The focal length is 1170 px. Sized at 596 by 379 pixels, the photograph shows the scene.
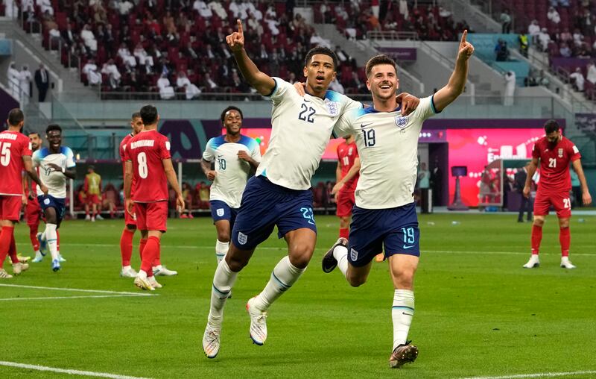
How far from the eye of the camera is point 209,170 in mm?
15688

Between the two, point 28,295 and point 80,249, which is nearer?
point 28,295

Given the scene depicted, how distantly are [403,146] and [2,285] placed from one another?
8575 millimetres

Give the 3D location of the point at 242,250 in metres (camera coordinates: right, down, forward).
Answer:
(-0.45, 0.49, 9.55)

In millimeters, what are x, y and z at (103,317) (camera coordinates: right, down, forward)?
(-2013, 1320, 12133)

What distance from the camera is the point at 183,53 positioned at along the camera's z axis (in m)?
51.5

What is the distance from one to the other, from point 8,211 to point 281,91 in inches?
354

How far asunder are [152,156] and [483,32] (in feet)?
155

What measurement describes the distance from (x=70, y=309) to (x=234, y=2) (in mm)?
44419

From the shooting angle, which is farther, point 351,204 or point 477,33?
point 477,33

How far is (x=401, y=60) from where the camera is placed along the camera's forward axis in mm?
56062

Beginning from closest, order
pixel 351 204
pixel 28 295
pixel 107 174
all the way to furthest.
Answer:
pixel 28 295 < pixel 351 204 < pixel 107 174

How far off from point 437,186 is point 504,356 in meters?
45.0

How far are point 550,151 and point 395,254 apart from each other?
10610mm

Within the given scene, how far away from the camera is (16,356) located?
9.30m

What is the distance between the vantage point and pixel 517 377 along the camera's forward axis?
26.3 ft

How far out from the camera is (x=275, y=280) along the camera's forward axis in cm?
962

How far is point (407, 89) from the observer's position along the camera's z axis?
172 ft

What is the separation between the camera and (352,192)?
21672mm

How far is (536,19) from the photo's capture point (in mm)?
63188

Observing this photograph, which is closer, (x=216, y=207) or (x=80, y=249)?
(x=216, y=207)

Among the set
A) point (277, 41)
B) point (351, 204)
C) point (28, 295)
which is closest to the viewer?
point (28, 295)

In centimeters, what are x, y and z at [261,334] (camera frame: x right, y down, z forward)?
(-29, 117, 950)
